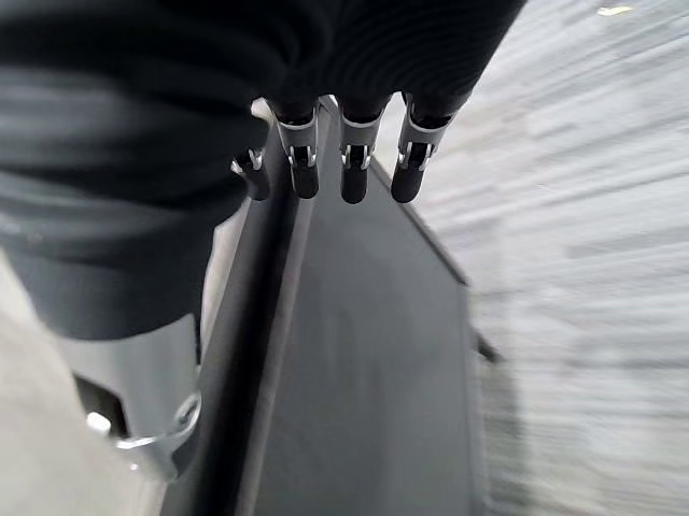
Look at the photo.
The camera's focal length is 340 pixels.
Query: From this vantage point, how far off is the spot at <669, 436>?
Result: 477 millimetres
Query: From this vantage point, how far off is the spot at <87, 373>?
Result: 68 millimetres
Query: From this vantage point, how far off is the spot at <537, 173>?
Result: 787 millimetres
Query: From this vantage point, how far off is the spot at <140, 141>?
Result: 52 millimetres
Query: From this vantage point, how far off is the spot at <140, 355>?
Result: 69 millimetres
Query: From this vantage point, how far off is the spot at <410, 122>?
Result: 127 millimetres
